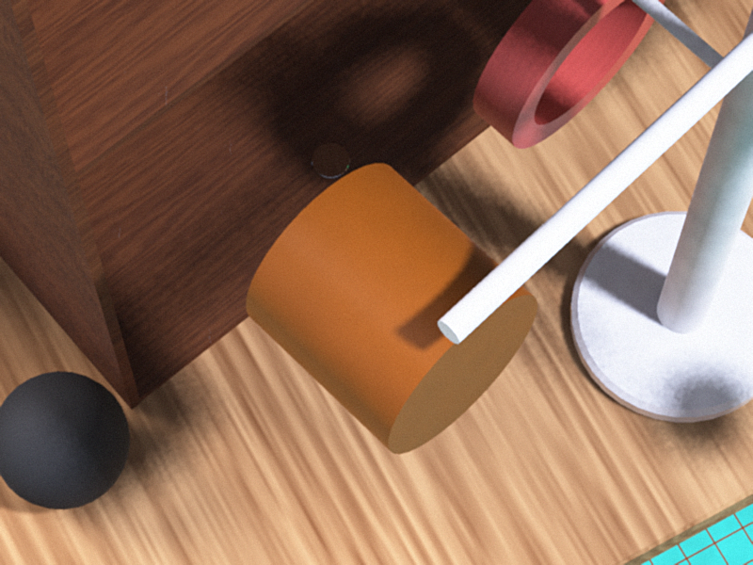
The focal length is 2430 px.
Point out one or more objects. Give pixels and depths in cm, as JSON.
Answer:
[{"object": "mug", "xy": [385, 306], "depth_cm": 89.5}]

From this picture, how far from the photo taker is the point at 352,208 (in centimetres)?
91.0

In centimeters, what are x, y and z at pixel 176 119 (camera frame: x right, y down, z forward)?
(-10.4, -8.5, 126.6)

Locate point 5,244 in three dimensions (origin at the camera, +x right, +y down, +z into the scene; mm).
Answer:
(-183, -19, 1199)

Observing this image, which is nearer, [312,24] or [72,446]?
[72,446]

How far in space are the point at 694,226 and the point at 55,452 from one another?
0.32 m

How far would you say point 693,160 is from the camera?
1.26 m

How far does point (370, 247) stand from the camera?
35.53 inches

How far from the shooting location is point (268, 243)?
4.072 feet

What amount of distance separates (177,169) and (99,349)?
129mm

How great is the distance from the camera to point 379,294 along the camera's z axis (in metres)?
0.90

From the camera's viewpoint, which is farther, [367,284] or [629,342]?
[629,342]

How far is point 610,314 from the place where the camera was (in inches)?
48.00

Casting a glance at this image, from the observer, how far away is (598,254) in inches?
48.45

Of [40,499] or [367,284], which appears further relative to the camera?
[40,499]

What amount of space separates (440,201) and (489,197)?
0.03m

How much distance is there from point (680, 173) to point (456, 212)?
0.389 feet

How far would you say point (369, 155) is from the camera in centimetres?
125.9
